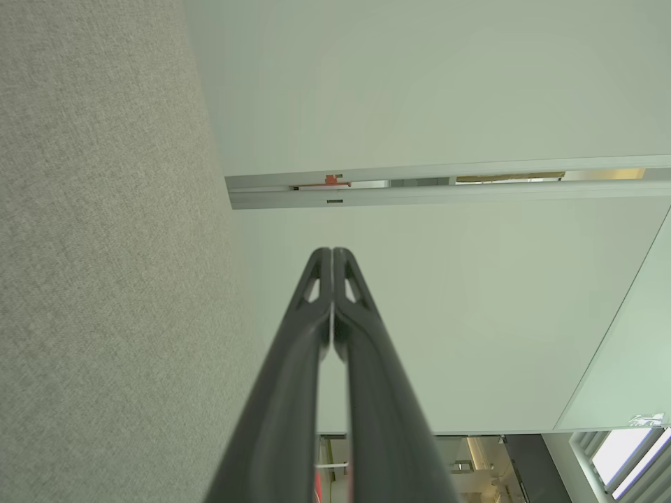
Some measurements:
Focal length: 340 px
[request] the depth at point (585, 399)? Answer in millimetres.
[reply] Roughly 1223 millimetres
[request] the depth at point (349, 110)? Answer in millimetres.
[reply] Roughly 655 millimetres
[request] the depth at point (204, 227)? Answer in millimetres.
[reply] Roughly 331 millimetres
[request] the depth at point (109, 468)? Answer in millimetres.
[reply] Roughly 196 millimetres
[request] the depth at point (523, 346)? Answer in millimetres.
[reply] Roughly 1053 millimetres
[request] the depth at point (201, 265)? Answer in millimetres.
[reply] Roughly 321 millimetres
